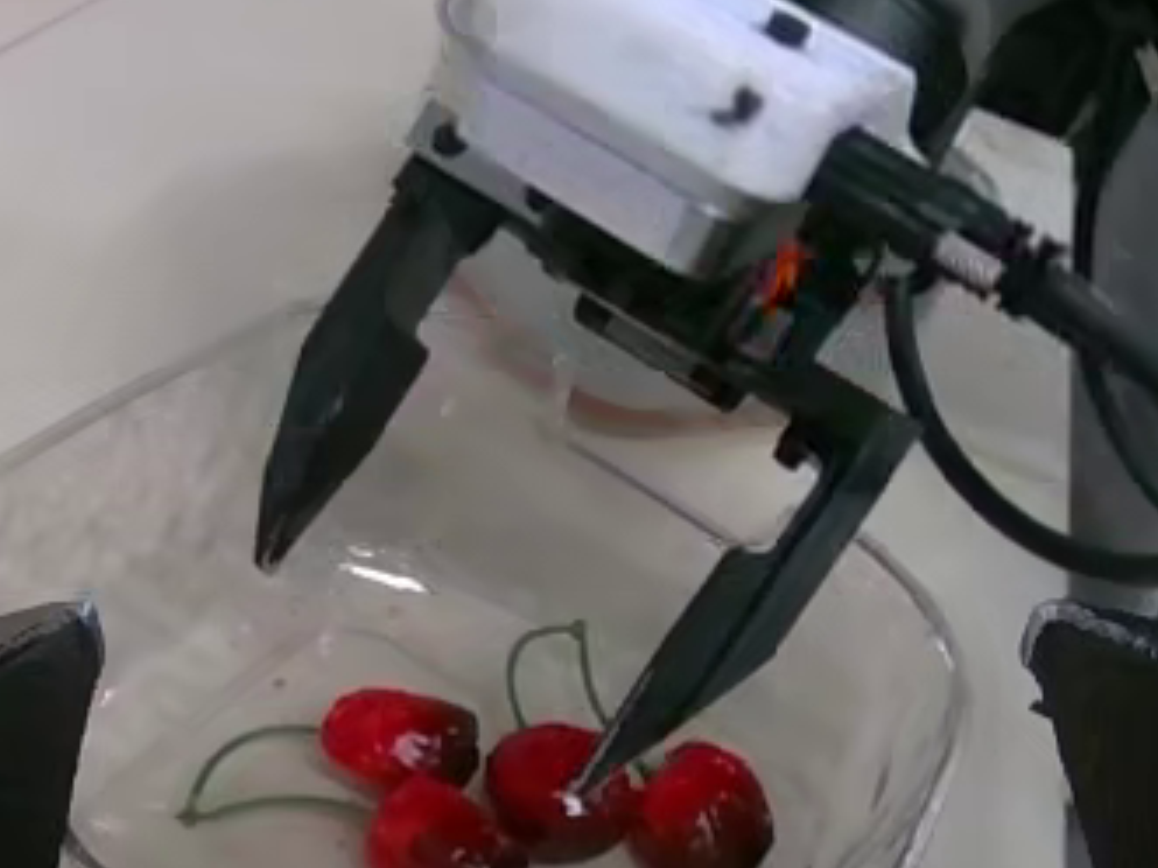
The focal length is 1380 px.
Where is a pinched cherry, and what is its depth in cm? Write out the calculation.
Pixel: (701, 834)
Edge pixels: (643, 800), (772, 843)
Span in the image = √((772 − 643)² + (843 − 800)²) = 136 px
Real span ≈ 2.9 cm
Distance = focal length × real span ÷ span in the image = 1380 × 2.9 ÷ 136 = 29.4 cm
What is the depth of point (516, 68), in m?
0.166
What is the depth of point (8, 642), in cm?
8.6
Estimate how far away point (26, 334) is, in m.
0.364
